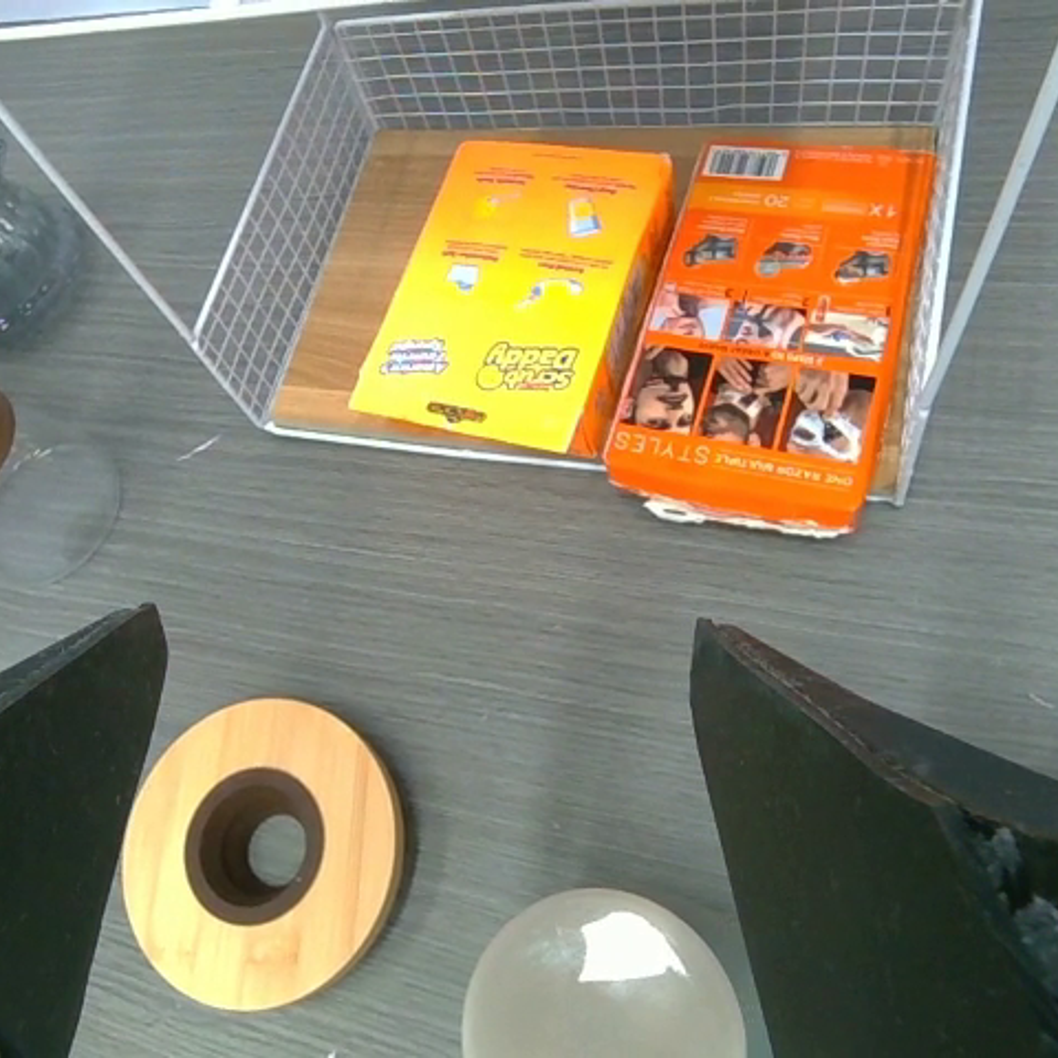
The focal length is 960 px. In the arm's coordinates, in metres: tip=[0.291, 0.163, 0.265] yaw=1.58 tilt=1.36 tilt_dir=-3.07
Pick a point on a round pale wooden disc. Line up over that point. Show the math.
Round pale wooden disc: at (250, 942)
Where the gripper would land: (628, 858)
Gap right in the image ≈ -0.143 m
Gap up in the image ≈ -0.029 m
Image right, in the arm's axes = (cos(yaw), sin(yaw)) = (cos(1.58), sin(1.58)) = (-0.009, 1.000)
Image up, in the arm's axes = (-sin(yaw), cos(yaw)) = (-1.000, -0.009)
Move = gap right × image right + gap up × image up = -0.143 × (-0.009, 1.000) + (-0.029) × (-1.000, -0.009) = (0.030, -0.143) m
Goal = tip + move = (0.291, 0.163) + (0.030, -0.143) = (0.321, 0.020) m
Distance to move = √(0.030² + (-0.143)²) = 0.146 m
Lined up already (within 0.02 m)? 0.146 ≥ 0.02, so no
